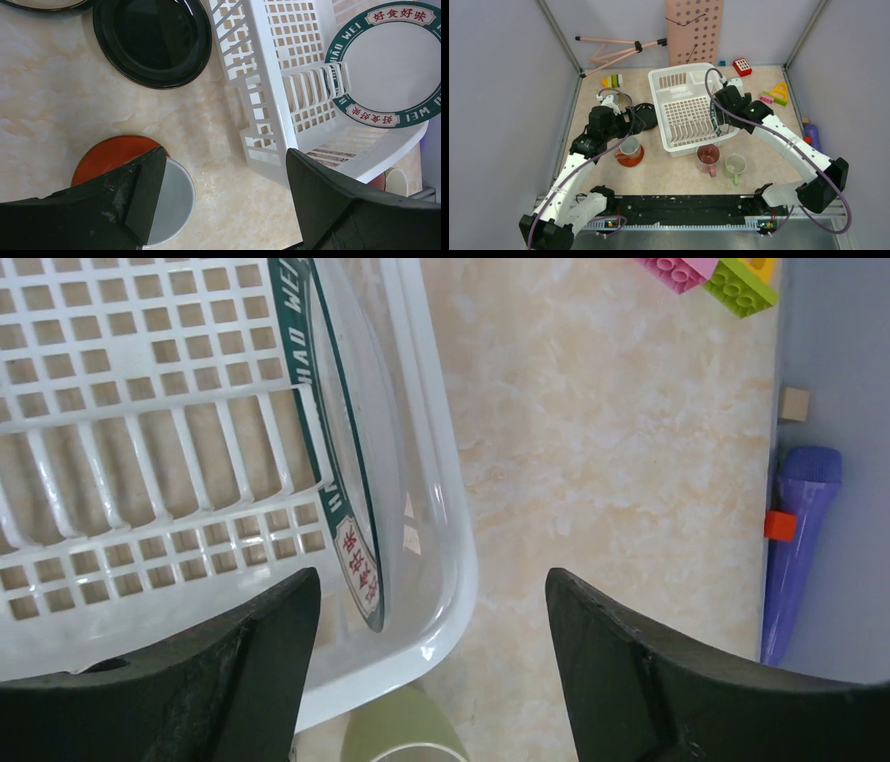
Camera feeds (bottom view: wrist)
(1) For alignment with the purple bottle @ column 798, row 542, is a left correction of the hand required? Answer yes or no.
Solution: no
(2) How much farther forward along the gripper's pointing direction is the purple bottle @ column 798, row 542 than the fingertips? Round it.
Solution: about 17cm
